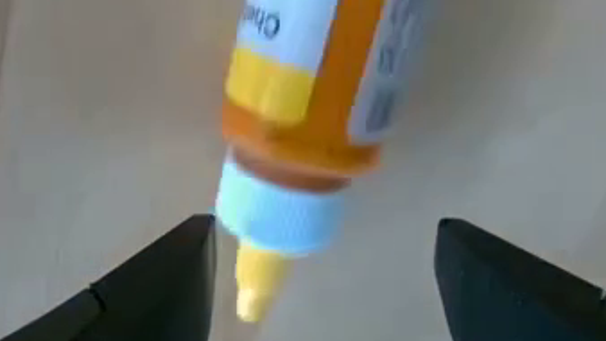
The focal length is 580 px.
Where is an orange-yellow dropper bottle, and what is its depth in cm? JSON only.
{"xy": [332, 17], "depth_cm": 10.2}
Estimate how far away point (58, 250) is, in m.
0.15
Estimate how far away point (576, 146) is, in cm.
16.5
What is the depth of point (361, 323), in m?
0.17
